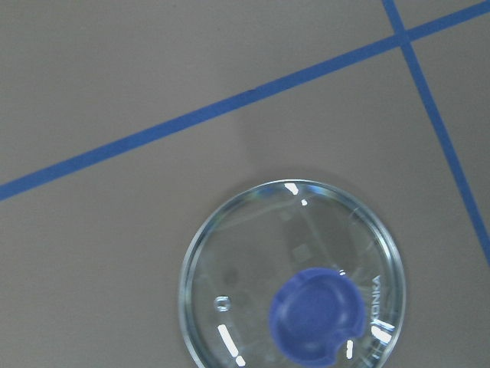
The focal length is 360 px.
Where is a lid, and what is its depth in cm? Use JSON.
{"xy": [293, 280], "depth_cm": 22.1}
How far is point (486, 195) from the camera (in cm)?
29.8
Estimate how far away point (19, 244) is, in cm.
24.7
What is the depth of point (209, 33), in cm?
26.7
